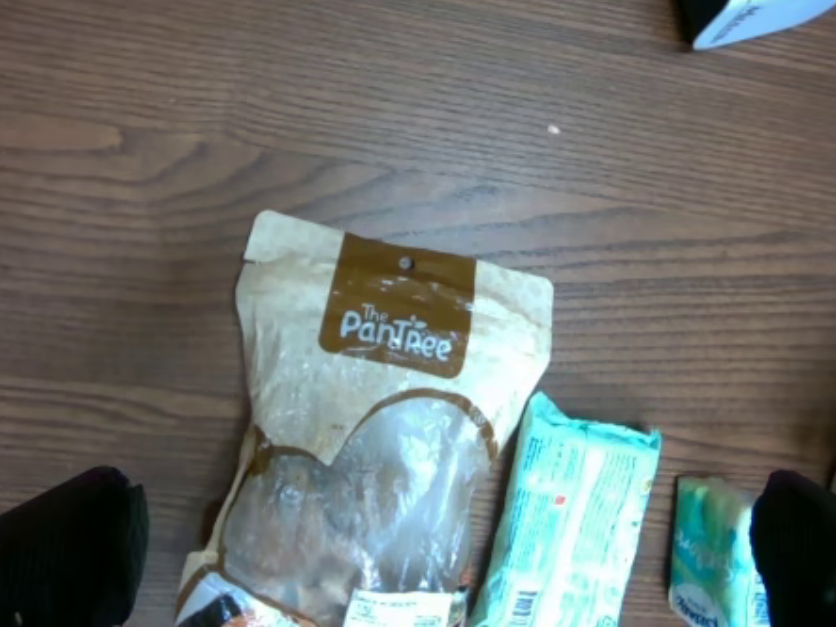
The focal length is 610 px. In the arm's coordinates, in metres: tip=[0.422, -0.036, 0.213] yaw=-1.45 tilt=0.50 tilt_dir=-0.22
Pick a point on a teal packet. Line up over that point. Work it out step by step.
Teal packet: at (584, 469)
Going straight down, the gripper lands at: (351, 367)
Gap right in the image ≈ 0.117 m
Gap up in the image ≈ -0.052 m
Image right, in the arm's axes = (cos(yaw), sin(yaw)) = (cos(-1.45), sin(-1.45)) = (0.121, -0.993)
Image up, in the arm's axes = (-sin(yaw), cos(yaw)) = (0.993, 0.121)
Move = gap right × image right + gap up × image up = 0.117 × (0.121, -0.993) + (-0.052) × (0.993, 0.121) = (-0.037, -0.122) m
Target = tip + move = (0.422, -0.036) + (-0.037, -0.122) = (0.385, -0.158) m
Length of the move = √((-0.037)² + (-0.122)²) = 0.127 m
Already lined up (within 0.02 m)? 0.127 ≥ 0.02, so no
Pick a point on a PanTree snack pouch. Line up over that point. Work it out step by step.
PanTree snack pouch: at (400, 334)
Going straight down, the gripper lands at: (351, 367)
Gap right in the image ≈ 0.023 m
Gap up in the image ≈ 0.015 m
Image right, in the arm's axes = (cos(yaw), sin(yaw)) = (cos(-1.45), sin(-1.45)) = (0.121, -0.993)
Image up, in the arm's axes = (-sin(yaw), cos(yaw)) = (0.993, 0.121)
Move = gap right × image right + gap up × image up = 0.023 × (0.121, -0.993) + 0.015 × (0.993, 0.121) = (0.018, -0.021) m
Target = tip + move = (0.422, -0.036) + (0.018, -0.021) = (0.440, -0.057) m
Length of the move = √(0.018² + (-0.021)²) = 0.028 m
Already lined up (within 0.02 m)? 0.028 ≥ 0.02, so no
